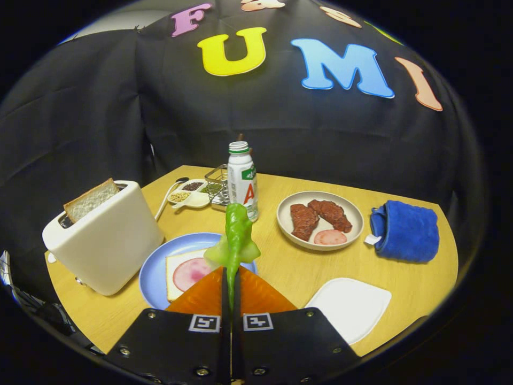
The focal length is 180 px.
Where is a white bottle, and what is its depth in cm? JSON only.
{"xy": [242, 179], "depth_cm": 34.7}
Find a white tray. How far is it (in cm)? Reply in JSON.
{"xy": [350, 307], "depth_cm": 16.7}
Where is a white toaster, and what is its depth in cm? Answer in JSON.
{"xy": [107, 240], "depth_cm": 22.6}
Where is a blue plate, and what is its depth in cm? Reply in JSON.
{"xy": [155, 267], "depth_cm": 29.0}
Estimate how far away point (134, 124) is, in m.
0.813
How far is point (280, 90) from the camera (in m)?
0.487
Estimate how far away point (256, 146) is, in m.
0.651
